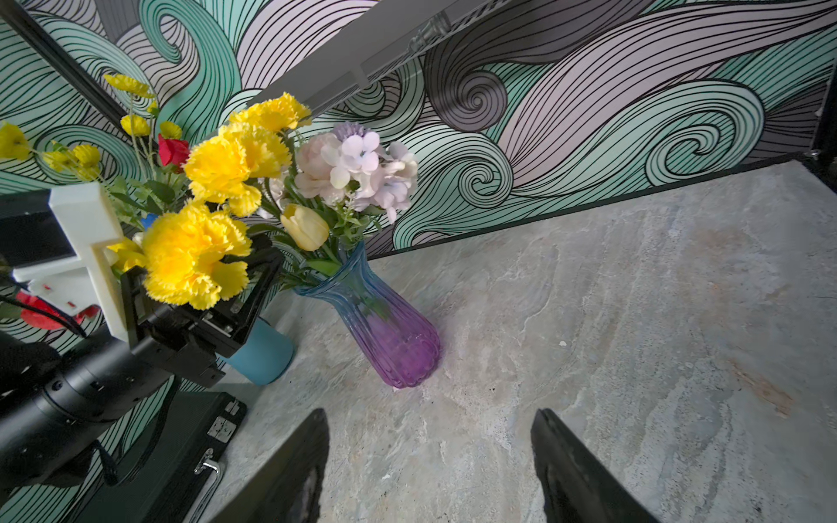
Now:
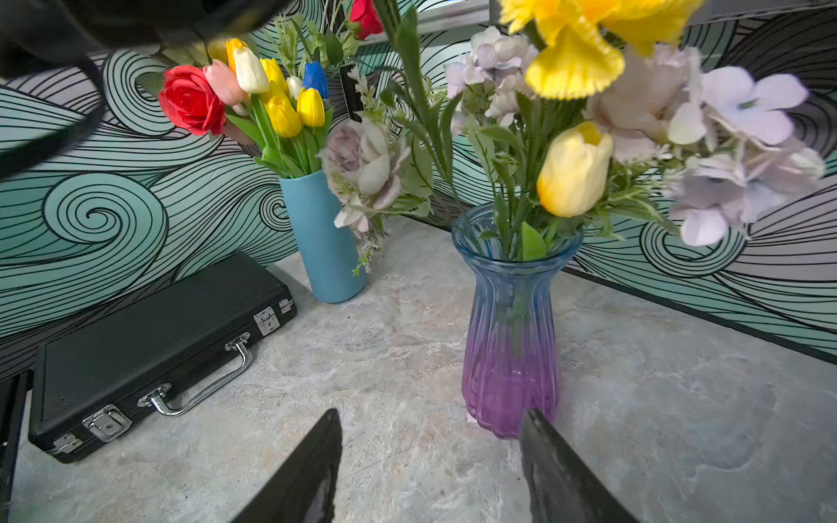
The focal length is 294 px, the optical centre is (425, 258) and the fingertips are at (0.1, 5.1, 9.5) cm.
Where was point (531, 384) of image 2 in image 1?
[420, 339]
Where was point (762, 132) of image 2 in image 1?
[369, 165]
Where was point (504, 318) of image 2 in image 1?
[357, 313]
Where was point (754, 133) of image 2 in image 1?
[366, 168]
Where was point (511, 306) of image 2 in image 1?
[361, 301]
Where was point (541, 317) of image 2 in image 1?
[386, 295]
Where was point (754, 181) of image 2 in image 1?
[386, 185]
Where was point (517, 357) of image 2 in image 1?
[402, 327]
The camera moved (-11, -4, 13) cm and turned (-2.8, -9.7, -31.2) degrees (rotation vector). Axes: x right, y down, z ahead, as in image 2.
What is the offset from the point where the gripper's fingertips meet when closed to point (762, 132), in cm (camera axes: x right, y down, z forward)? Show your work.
Match in image 1: (369, 165)
Lens distortion: small
Corrected for the turn = (369, 165) rotated by (2.8, 9.7, 31.2) degrees = (477, 147)
Parallax in x = 477 − 762 = -285 px
Pixels from centre = 477 − 425 = 52 px
Depth = (focal length × move right − pixels from centre × move ahead) / parallax = (294 × (-11) − 52 × 13) / (-285) = (-3234 − 676) / (-285) = -3910 / (-285) = 13.7 cm
Right of the camera ≈ 15.8 cm
Down from the camera ≈ -5.5 cm
Offset = (right, down, depth) − fingertips = (15.8, -5.5, 13.7) − (0.1, 5.1, 9.5) = (15.7, -10.6, 4.2) cm
Between the fingers? no
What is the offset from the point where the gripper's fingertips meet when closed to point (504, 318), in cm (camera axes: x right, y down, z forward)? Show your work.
Match in image 1: (357, 313)
Lens distortion: small
Corrected for the turn = (357, 313) rotated by (2.8, 9.7, 31.2) degrees = (392, 269)
Parallax in x = 392 − 504 = -112 px
Pixels from centre = 392 − 425 = -33 px
Depth = (focal length × move right − pixels from centre × move ahead) / parallax = (294 × (-11) − (-33) × 13) / (-112) = (-3234 − (-429)) / (-112) = -2805 / (-112) = 25.0 cm
Right of the camera ≈ 6.7 cm
Down from the camera ≈ 4.7 cm
Offset = (right, down, depth) − fingertips = (6.7, 4.7, 25.0) − (0.1, 5.1, 9.5) = (6.6, -0.4, 15.5) cm
Between the fingers? no
